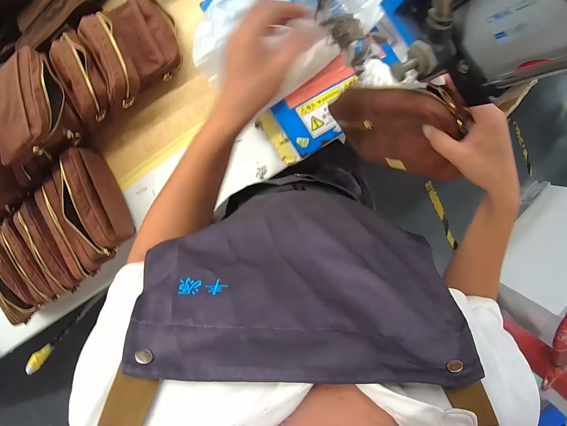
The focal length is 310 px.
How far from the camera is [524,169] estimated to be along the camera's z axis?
137.8 centimetres

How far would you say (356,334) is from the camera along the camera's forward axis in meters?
0.187

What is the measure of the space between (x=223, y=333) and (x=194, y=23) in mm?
548

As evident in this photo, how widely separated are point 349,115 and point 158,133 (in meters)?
0.354

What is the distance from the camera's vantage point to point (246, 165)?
1.764 feet

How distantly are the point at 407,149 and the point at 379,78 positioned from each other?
0.326 feet

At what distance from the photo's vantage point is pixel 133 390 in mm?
162

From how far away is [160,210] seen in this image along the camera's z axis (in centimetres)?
33.3

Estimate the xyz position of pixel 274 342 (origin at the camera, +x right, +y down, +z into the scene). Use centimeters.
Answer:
(-0.5, 8.3, 18.2)

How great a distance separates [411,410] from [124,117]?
0.600 meters

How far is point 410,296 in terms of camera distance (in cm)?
22.3

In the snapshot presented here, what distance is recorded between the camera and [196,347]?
0.180 m

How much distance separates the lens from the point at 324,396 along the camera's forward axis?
16.5 cm

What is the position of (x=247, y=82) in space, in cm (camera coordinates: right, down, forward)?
(-3.2, -11.9, 26.0)

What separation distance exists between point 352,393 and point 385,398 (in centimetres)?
2.9

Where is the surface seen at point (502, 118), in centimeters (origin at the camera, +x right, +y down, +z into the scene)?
(23.1, -9.2, 24.7)

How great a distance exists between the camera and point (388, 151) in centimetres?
38.2
